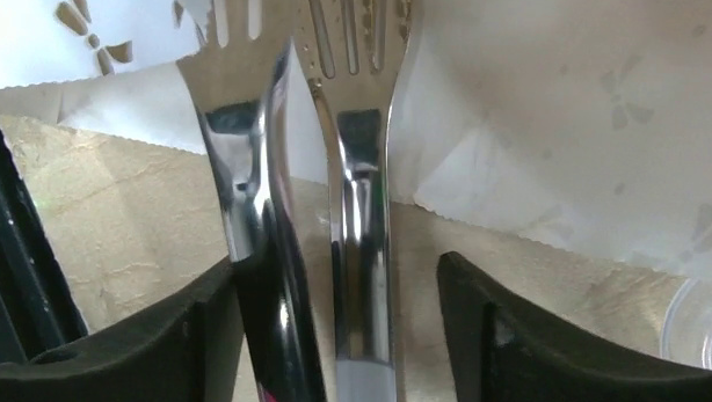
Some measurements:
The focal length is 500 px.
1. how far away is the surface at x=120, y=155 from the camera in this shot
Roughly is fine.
Approx. 8 inches
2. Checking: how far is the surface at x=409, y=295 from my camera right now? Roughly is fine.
Approx. 6 inches
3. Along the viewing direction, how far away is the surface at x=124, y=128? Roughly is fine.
Approx. 7 inches
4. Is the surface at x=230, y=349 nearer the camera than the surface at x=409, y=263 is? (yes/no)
Yes
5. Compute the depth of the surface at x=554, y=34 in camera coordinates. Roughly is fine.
Approx. 6 inches
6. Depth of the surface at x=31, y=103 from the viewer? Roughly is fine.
Approx. 8 inches
